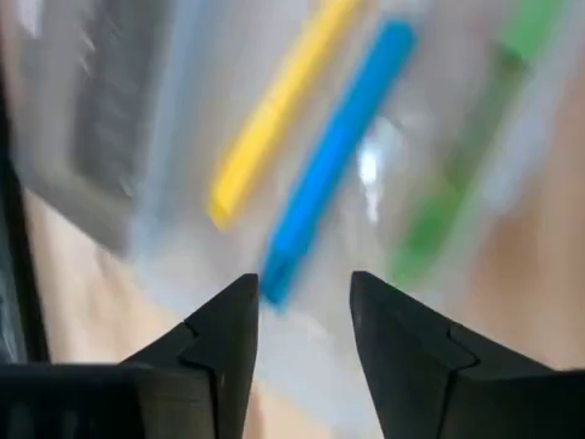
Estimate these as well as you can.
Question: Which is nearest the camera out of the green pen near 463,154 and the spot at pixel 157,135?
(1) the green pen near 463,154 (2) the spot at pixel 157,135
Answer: 1

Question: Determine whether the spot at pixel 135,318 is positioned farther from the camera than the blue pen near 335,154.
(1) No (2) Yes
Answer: 2

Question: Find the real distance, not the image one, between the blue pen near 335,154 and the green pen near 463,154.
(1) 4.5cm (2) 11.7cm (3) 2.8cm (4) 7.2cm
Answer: 1

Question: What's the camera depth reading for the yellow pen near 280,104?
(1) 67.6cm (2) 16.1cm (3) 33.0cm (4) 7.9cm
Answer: 2

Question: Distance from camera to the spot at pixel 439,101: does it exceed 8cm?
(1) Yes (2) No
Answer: 1

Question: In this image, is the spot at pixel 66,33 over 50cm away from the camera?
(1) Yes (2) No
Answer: 2

